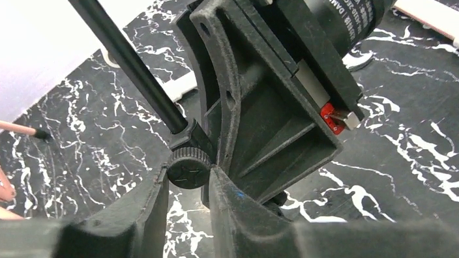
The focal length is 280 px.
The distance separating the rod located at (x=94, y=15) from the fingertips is 9.3 cm.
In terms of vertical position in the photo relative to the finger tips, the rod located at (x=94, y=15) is further up.
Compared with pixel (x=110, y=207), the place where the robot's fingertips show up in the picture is higher.
